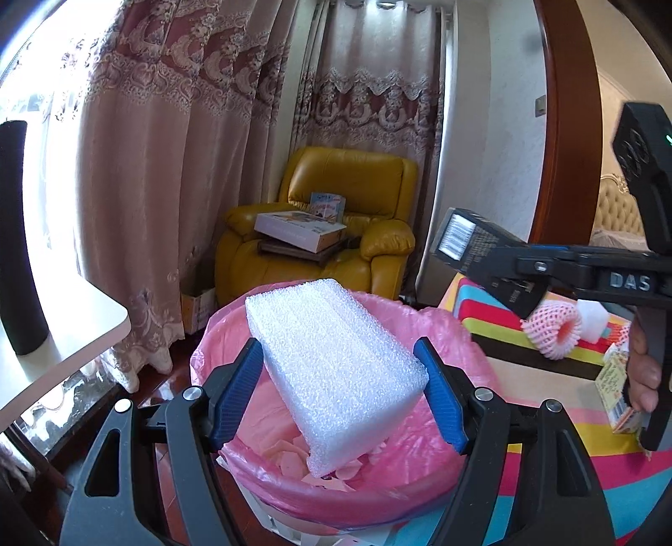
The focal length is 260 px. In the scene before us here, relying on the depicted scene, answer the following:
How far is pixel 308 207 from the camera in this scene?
1503 mm

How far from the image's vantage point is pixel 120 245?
1.962 ft

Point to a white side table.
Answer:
(54,336)

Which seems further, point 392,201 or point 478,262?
point 392,201

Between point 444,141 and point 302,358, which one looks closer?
point 302,358

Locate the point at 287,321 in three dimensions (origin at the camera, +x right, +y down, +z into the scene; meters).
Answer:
(-0.023, 0.020, 0.114)

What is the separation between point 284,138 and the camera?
1562 mm

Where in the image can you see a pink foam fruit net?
(553, 331)

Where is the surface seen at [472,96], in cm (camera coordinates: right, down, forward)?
(85.4, -114.7, 118.0)

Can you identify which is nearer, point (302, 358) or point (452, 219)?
point (302, 358)

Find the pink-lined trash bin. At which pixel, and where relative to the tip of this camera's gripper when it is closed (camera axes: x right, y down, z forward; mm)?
(446,336), offset (105, 23, 101)

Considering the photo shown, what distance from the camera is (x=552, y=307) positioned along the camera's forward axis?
24.8 cm

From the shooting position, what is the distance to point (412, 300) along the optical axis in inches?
74.24

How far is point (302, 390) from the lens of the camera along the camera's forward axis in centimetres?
8.5

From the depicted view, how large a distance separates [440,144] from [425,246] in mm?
733

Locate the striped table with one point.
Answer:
[577,400]

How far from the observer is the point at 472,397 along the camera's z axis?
0.066 meters

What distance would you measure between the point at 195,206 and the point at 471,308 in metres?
1.143

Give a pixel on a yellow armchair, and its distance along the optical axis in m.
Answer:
[336, 236], 1.155 m

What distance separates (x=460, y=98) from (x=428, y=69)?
36.7cm

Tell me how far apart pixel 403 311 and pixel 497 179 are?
1.261 meters

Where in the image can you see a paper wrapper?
(615, 386)

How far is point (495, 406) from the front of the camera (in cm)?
6.1
